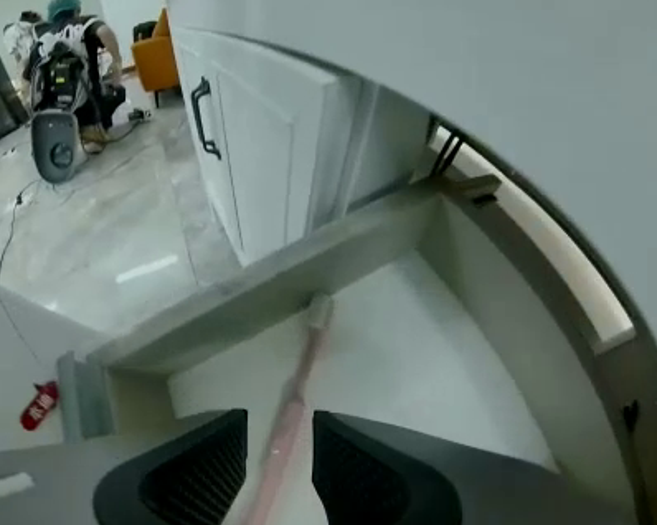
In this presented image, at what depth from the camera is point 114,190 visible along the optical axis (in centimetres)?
91.9

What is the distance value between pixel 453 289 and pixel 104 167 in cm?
166.9

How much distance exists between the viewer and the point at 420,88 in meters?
0.07

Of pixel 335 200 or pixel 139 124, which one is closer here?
pixel 335 200

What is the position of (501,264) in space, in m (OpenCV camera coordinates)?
(0.098, -0.001, 0.133)

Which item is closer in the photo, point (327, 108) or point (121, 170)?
point (327, 108)

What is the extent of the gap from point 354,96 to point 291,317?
0.13 meters

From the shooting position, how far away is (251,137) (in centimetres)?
21.0

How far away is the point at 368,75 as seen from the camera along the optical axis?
0.09 meters

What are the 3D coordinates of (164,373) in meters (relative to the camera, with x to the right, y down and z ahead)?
(-0.101, 0.069, 0.124)

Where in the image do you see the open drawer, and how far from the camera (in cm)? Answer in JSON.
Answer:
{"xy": [426, 332], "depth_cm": 16.3}

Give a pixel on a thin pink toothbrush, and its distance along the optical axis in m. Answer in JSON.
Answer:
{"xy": [289, 403], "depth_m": 0.133}

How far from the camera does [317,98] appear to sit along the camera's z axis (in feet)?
0.36

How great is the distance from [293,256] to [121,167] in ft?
4.94

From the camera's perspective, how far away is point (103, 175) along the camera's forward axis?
38.80 inches

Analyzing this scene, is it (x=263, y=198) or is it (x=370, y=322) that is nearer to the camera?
(x=370, y=322)

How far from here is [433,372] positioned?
150mm

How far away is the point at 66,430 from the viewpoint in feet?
0.19

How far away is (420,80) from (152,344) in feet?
0.51
